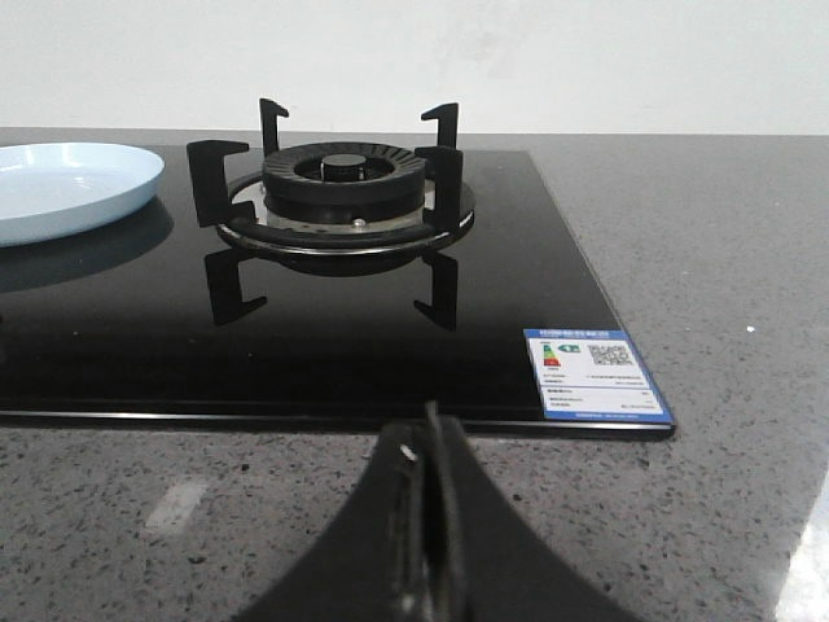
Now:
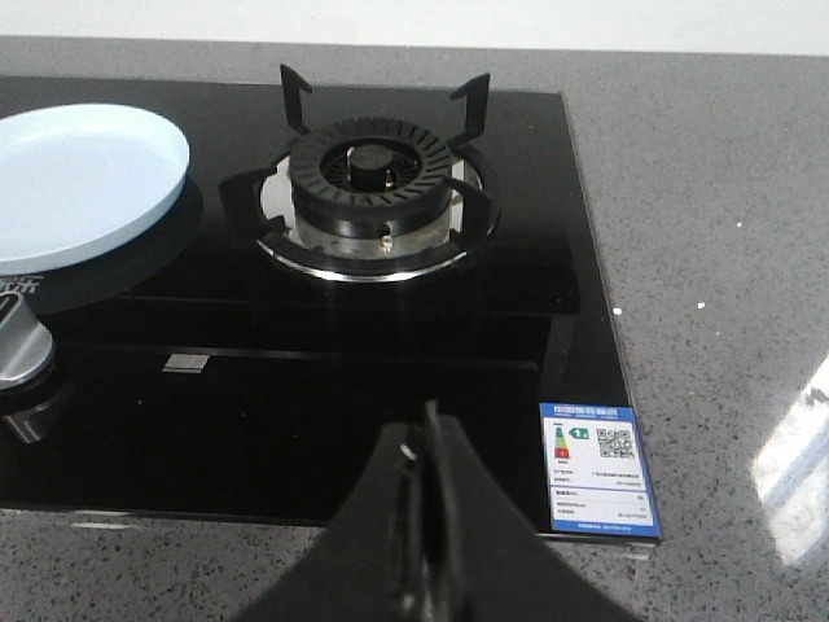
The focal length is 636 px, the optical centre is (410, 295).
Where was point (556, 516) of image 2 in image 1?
[549, 408]
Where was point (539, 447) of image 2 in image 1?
[525, 358]
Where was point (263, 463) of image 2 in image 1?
[210, 378]
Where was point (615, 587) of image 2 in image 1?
[627, 476]
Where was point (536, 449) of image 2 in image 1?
[522, 359]
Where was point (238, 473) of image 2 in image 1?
[180, 386]
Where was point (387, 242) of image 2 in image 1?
[359, 225]
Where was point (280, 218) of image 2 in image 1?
[249, 204]
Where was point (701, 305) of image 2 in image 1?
[685, 272]
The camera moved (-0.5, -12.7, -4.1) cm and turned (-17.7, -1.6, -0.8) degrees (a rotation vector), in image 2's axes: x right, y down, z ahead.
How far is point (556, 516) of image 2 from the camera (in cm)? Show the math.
Match in image 1: (549, 408)
Lens distortion: small
Without the rotation = (549, 408) rotated by (17.7, 1.6, 0.8) degrees = (567, 212)
Disparity in y = 212 − 516 = -304 px
Pixels from centre = 212 − 295 = -83 px
Depth = (focal length × move down − pixels from centre × move ahead) ÷ disparity = (636 × (-12.7) − (-83) × (-4.1)) ÷ (-304) = (-8077.2 − 340.3) ÷ (-304) = -8417.5 ÷ (-304) = 27.7 cm
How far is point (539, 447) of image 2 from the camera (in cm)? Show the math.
Match in image 1: (525, 358)
Lens distortion: small
Without the rotation = (525, 358) rotated by (17.7, 1.6, 0.8) degrees = (546, 161)
Disparity in y = 161 − 447 = -286 px
Pixels from centre = 161 − 295 = -134 px
Depth = (focal length × move down − pixels from centre × move ahead) ÷ disparity = (636 × (-12.7) − (-134) × (-4.1)) ÷ (-286) = (-8077.2 − 549.4) ÷ (-286) = -8626.6 ÷ (-286) = 30.2 cm
